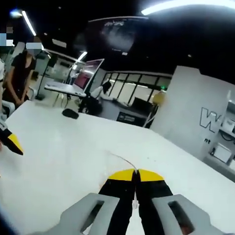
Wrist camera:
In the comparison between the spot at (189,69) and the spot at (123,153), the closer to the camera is the spot at (123,153).
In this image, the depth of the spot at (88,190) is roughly 0.17 meters.
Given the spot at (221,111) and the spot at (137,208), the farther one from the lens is the spot at (221,111).
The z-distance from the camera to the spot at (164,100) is 2.72 meters.
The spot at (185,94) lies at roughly 2.29 meters from the camera.
